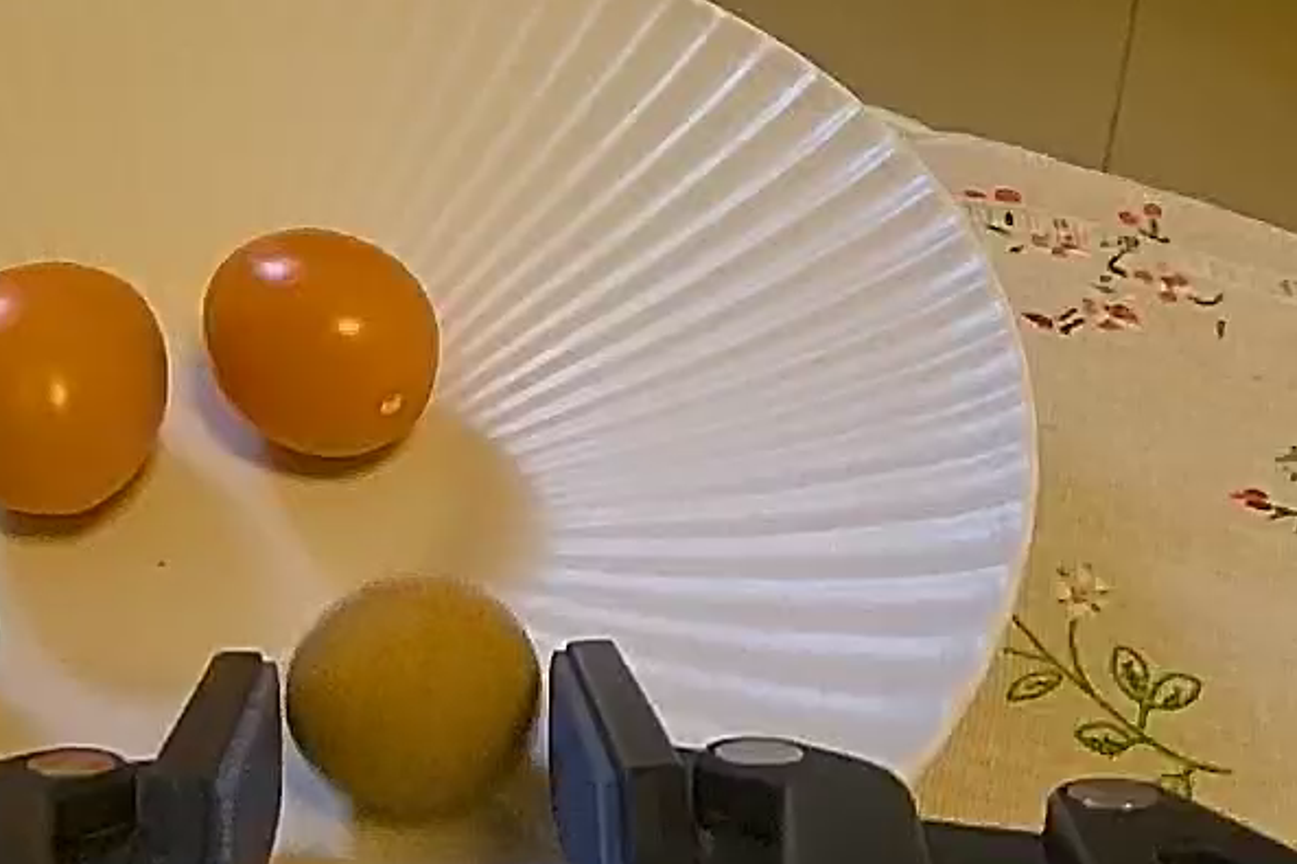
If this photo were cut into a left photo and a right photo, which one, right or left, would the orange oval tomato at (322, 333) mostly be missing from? Right.
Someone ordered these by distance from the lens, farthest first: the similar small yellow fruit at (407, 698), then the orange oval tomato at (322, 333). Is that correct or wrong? Wrong.
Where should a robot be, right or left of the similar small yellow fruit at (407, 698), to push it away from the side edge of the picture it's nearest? Left.
